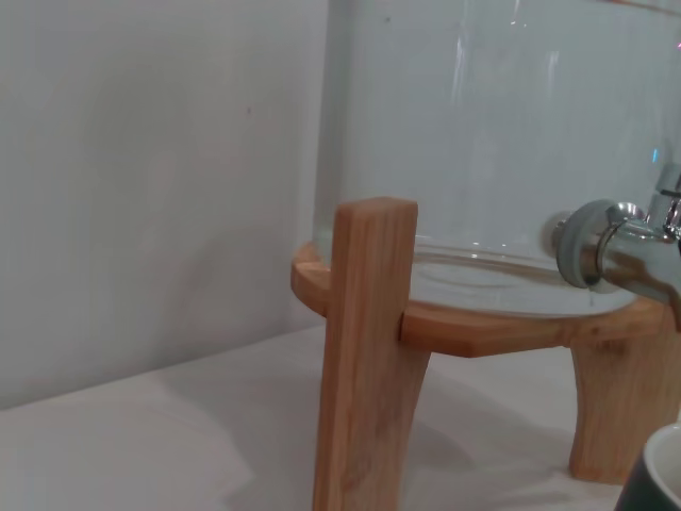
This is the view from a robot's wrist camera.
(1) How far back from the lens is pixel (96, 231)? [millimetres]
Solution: It's 371 millimetres away.
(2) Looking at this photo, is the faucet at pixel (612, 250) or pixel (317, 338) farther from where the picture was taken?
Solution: I'd go with pixel (317, 338).
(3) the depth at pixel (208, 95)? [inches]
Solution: It's 15.7 inches away.
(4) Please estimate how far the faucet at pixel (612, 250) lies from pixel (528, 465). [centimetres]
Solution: The distance is about 16.0 centimetres.
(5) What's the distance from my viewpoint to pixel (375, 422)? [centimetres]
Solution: 23.1 centimetres or so.
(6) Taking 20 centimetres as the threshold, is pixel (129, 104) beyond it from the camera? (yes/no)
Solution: yes
